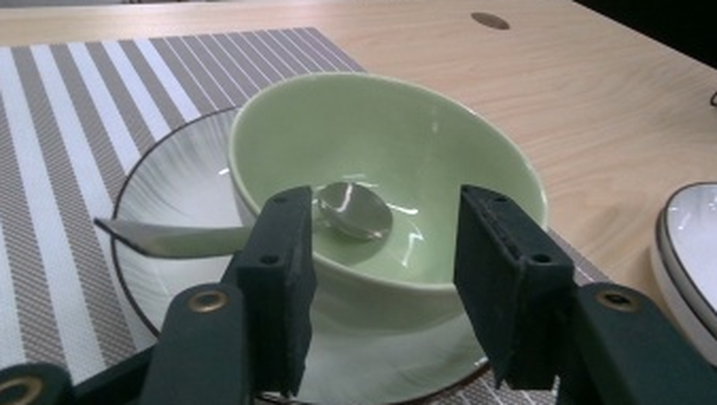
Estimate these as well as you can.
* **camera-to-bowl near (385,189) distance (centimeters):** 23.6
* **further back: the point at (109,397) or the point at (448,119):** point at (448,119)
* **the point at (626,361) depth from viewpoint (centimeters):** 5.4
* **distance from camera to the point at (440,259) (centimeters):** 21.7
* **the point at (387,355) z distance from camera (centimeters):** 18.1
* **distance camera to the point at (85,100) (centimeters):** 27.7
